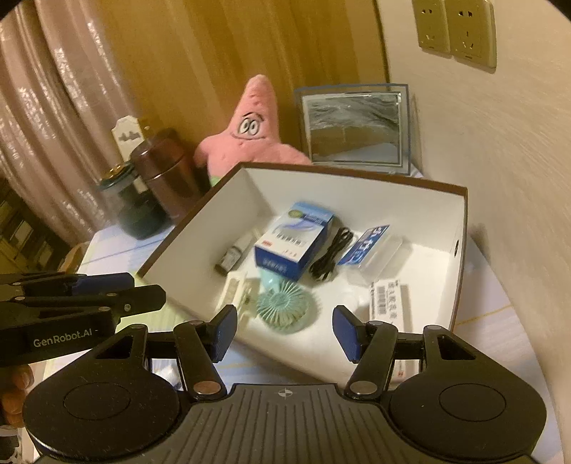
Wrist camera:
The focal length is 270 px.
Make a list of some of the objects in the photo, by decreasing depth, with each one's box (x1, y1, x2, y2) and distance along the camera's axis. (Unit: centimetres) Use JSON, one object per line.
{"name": "dark glass jar", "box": [99, 162, 168, 239], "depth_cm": 51.5}
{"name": "brown cylindrical container", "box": [130, 129, 201, 223], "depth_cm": 44.4}
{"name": "glass photo frame", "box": [295, 84, 411, 175], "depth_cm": 43.7}
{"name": "pink starfish plush toy", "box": [194, 75, 311, 186], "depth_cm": 43.5}
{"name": "small brown bottle", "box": [214, 232, 253, 277], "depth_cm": 41.9}
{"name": "black coiled cable", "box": [309, 227, 353, 281], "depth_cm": 35.5}
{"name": "blue and white box", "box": [254, 202, 334, 281], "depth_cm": 34.1}
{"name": "white open box", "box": [138, 163, 467, 385], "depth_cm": 30.2}

